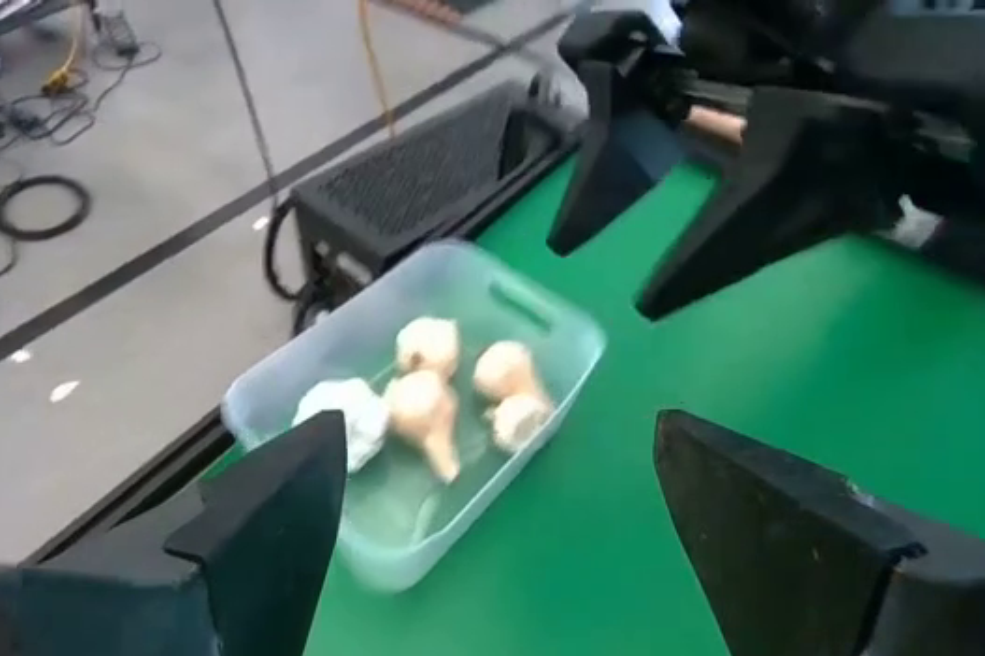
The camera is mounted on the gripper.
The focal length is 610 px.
Input: Tell me whether the jaws would still fall short of the garlic bulb seen at (423, 399) once pushed 600 mm along their axis. Reply YES or NO.
Output: NO.
Input: Tell me whether the jaws would still fall short of the small white garlic-like bulb seen at (522, 412) once pushed 100 mm along their axis. Reply YES or NO.
Output: YES.
Input: How far do I need to slide sideways to line up with the garlic bulb seen at (423, 399)? No need to be exact.
Output: 25 mm to the left.
Input: Right or left: which way to slide the gripper toward the small white garlic-like bulb seen at (522, 412)?
Output: Right.
